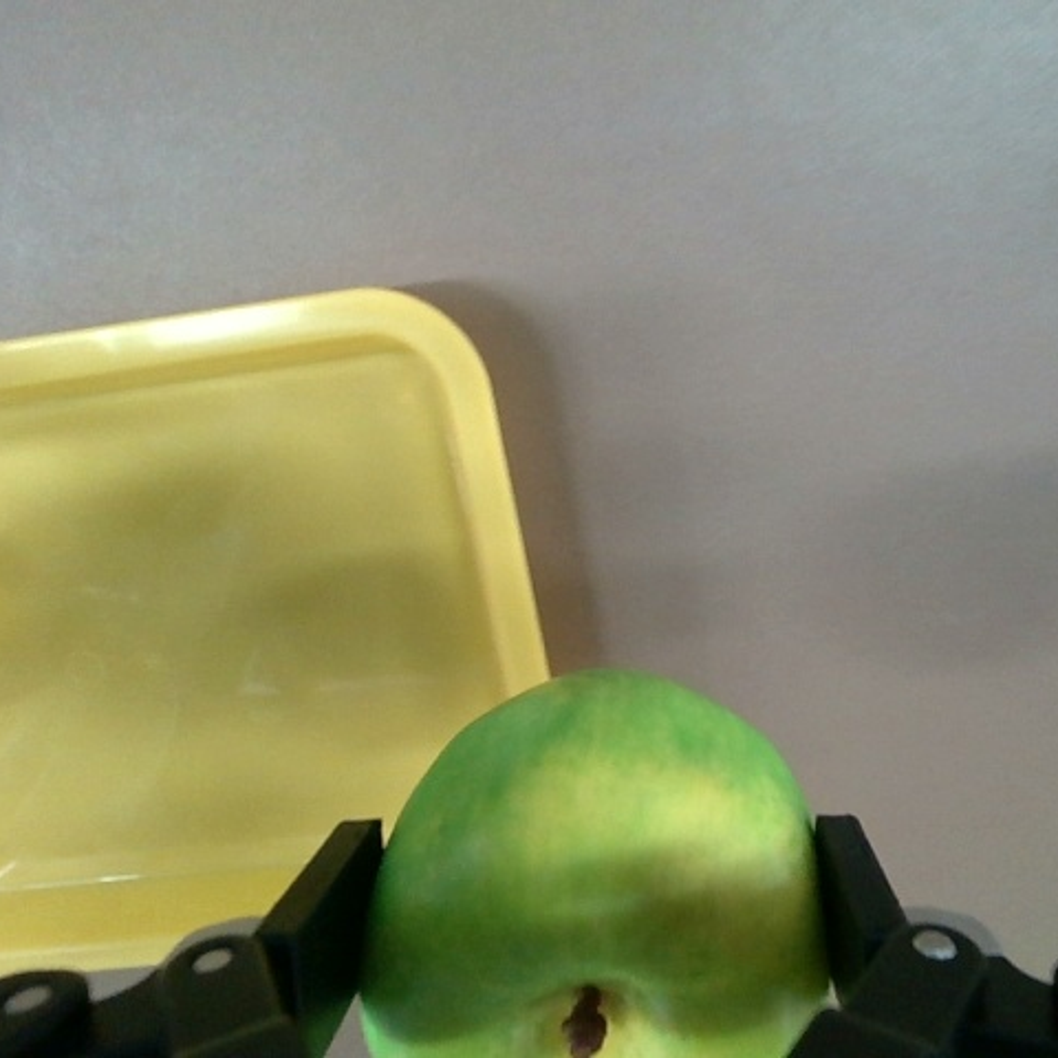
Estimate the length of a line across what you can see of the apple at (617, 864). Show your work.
True size ≈ 6.8 cm
Edges: (382, 864), (814, 864)
Apparent size = 814 - 382 = 432 px
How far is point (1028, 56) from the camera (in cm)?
26.1
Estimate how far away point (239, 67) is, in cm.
26.7
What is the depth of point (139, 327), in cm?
26.3
